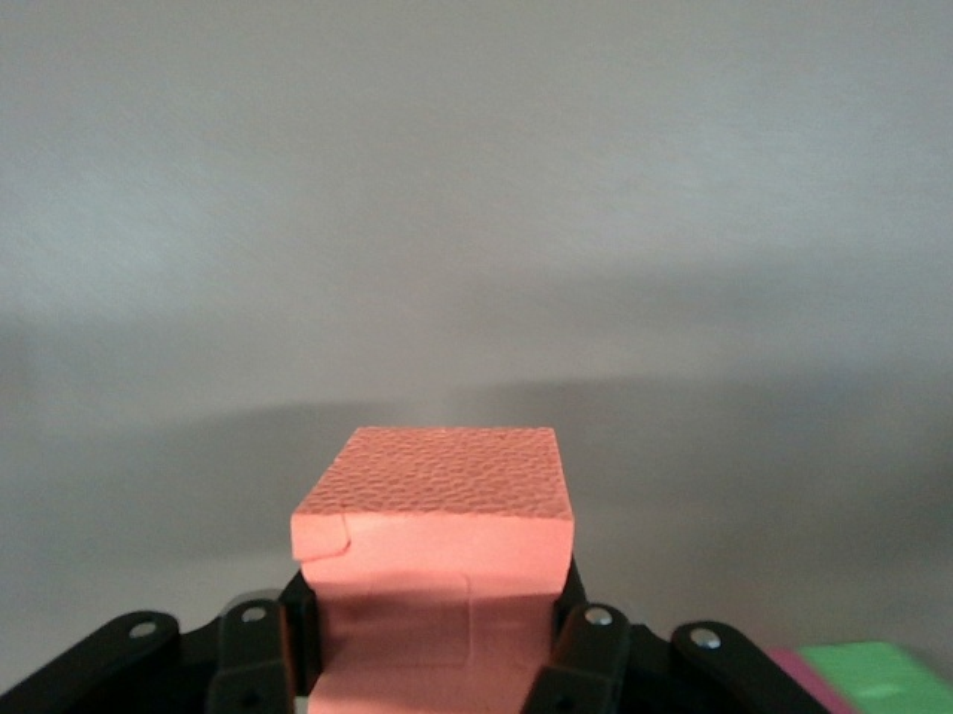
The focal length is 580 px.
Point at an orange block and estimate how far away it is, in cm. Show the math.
Position in the image: (432, 536)
Opposite edges: (303, 571), (566, 571)
Size in pixels = 566 - 303 = 263 px
Real size ≈ 5.7 cm
Depth = focal length · real size / size in pixels = 580 · 5.7 / 263 = 12.6 cm
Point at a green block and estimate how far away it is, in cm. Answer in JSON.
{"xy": [879, 677], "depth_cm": 31.3}
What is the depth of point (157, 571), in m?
0.284
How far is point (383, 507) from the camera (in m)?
0.126
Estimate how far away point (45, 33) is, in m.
0.238
